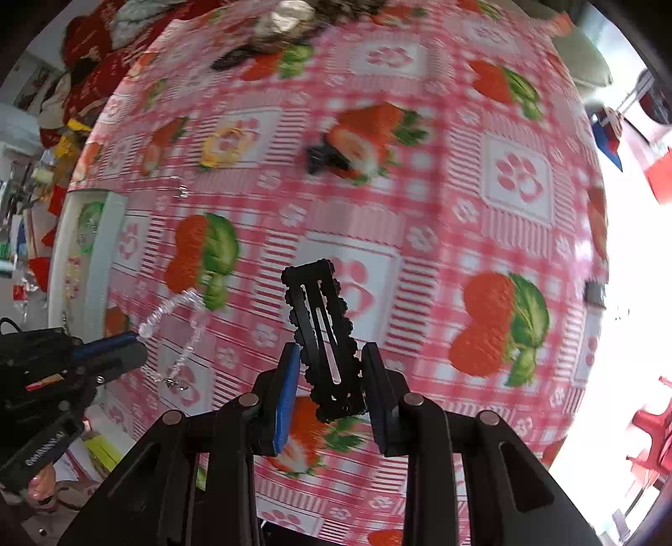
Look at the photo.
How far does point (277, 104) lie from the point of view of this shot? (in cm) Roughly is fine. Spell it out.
Twenty-one centimetres.
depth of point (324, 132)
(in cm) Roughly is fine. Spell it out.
Nineteen centimetres.
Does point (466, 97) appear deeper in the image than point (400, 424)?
Yes.
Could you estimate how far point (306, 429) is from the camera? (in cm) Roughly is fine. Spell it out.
Eighteen centimetres.
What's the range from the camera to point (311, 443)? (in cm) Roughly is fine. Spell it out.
Eighteen centimetres.
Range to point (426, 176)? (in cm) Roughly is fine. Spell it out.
Seventeen centimetres.
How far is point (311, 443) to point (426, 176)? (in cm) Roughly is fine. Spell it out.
Twenty-three centimetres.
